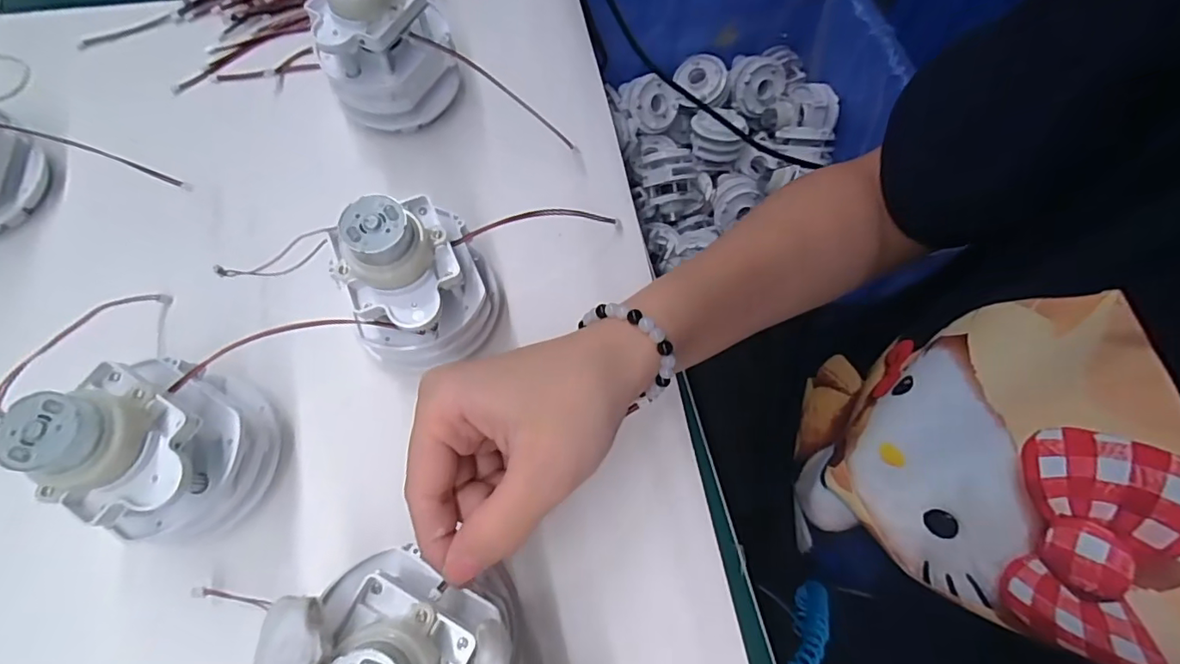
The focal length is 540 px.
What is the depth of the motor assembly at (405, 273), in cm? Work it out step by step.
Opposite edges: (416, 195), (416, 371)
True size ≈ 7.3 cm
Size in the image = 371 − 195 = 176 px
Distance from the camera = focal length × true size / size in the image = 540 × 7.3 / 176 = 22.4 cm
